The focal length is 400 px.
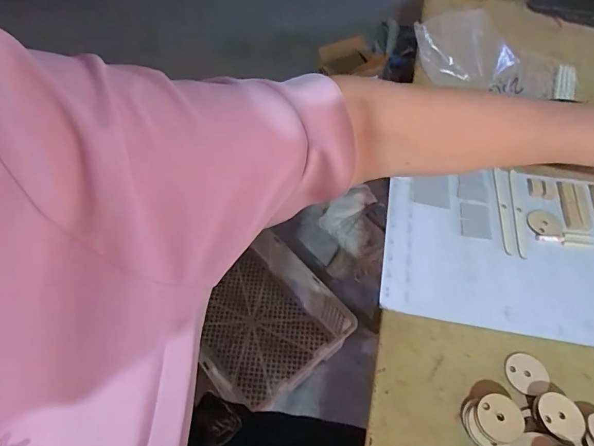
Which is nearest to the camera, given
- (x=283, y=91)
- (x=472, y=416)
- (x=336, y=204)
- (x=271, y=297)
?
(x=283, y=91)

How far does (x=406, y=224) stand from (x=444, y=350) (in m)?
0.14

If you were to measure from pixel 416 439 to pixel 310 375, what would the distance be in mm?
787

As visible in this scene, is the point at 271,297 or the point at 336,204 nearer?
the point at 336,204

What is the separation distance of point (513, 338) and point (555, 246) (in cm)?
12.1

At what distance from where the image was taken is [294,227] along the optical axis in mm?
1300

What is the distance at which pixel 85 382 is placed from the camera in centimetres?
21.1

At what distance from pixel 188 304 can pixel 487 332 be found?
0.27 m

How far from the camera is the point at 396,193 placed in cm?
44.7

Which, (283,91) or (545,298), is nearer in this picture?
(283,91)

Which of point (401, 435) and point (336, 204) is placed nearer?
point (401, 435)

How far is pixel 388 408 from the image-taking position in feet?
1.06

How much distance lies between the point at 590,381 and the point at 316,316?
33.43 inches

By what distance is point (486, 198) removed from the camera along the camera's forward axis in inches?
17.64

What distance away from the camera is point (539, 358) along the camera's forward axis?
1.126 feet

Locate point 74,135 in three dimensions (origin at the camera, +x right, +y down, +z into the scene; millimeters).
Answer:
(-98, -38, 174)

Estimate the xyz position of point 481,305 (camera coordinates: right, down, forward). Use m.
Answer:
(0.175, 0.078, 0.376)

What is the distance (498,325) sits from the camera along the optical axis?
364 mm

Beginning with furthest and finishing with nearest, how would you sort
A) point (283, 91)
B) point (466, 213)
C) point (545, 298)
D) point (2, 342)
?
point (466, 213), point (545, 298), point (283, 91), point (2, 342)

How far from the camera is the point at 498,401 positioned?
1.014 ft

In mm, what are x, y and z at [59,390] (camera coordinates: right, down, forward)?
(-122, 86, 203)

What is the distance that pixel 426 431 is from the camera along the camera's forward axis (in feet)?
1.02

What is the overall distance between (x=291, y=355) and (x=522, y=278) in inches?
31.27
